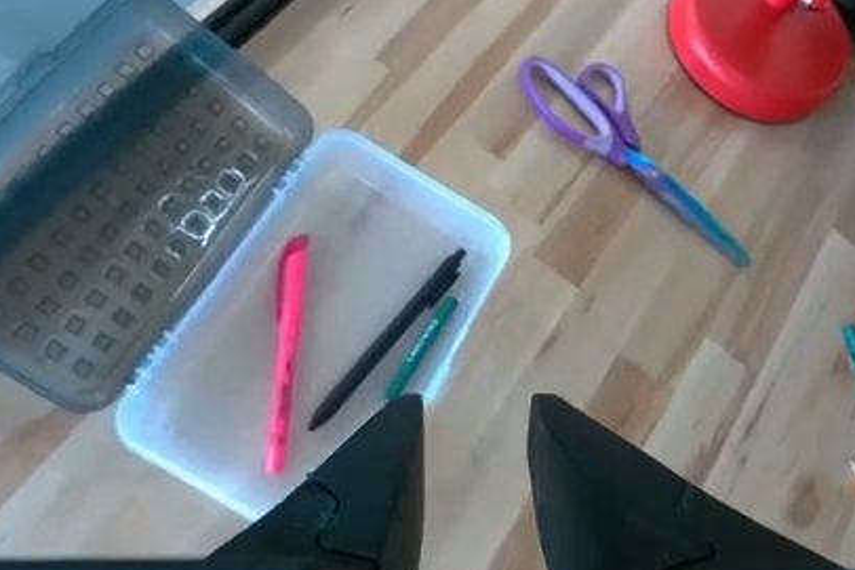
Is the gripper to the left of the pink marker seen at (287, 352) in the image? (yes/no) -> no
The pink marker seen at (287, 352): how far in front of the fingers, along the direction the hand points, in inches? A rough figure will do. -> 10 inches
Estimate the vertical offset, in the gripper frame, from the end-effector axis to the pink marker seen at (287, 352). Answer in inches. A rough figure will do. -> down: 4 inches
